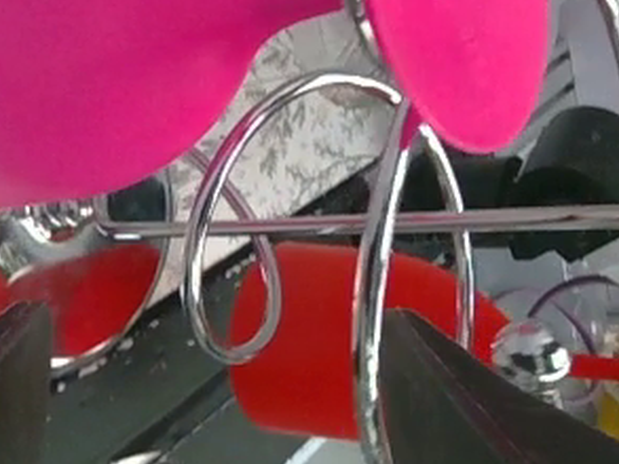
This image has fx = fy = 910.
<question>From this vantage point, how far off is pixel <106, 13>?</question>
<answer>Close to 8 inches.</answer>
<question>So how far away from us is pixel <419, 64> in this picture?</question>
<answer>6 inches, roughly.</answer>
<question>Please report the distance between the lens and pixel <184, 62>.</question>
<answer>Maybe 8 inches.</answer>
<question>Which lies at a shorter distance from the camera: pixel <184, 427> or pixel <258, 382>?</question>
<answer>Pixel <258, 382>, it seems.</answer>
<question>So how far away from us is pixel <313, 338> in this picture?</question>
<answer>14 inches, roughly.</answer>
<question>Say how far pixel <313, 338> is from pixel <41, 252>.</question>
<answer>Looks like 5 inches.</answer>
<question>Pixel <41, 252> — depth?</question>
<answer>Pixel <41, 252> sits about 15 inches away.</answer>
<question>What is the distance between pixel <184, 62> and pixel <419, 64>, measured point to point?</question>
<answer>About 3 inches.</answer>
